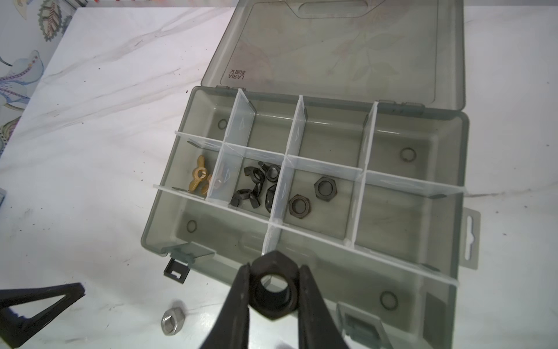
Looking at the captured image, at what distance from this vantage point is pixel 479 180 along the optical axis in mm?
194

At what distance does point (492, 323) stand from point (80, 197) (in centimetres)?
55.3

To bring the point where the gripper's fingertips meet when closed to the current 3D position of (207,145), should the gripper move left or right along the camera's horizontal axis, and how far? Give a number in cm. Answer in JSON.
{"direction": "left", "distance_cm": 8.6}

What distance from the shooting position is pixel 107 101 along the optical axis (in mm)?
376

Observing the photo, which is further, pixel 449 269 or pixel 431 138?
pixel 431 138

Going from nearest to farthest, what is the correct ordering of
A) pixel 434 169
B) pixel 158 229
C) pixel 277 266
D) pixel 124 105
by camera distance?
pixel 277 266
pixel 434 169
pixel 158 229
pixel 124 105

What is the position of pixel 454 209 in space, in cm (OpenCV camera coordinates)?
(14.7, 3.3, 15.7)

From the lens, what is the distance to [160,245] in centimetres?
23.5

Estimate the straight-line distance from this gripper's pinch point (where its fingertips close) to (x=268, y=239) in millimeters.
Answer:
90

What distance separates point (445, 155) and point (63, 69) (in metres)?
0.719

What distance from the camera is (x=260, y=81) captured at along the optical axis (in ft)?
0.913

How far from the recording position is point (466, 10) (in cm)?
23.3

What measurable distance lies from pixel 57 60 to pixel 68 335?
54.0 cm

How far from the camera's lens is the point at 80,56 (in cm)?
43.7

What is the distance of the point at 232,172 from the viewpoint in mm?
243

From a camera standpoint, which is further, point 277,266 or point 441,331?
point 441,331

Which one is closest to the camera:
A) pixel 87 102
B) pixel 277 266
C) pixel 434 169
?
pixel 277 266

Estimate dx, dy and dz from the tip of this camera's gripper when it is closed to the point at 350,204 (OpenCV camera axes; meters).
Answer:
(0.087, -0.011, 0.123)

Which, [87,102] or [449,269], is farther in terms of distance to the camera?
[87,102]

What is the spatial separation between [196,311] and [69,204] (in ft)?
0.977

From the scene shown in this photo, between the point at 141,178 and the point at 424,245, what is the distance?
0.379m

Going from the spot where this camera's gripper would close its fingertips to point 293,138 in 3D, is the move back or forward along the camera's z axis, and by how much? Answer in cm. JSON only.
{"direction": "forward", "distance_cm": 10.8}

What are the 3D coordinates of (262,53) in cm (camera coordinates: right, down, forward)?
(-1.5, -15.8, 29.4)

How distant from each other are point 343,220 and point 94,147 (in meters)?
0.436

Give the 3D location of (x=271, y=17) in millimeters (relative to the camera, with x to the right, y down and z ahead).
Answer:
(-2, -220, 310)

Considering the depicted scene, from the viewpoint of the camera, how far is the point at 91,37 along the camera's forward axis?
1.454 feet

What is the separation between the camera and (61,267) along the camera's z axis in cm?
31.3
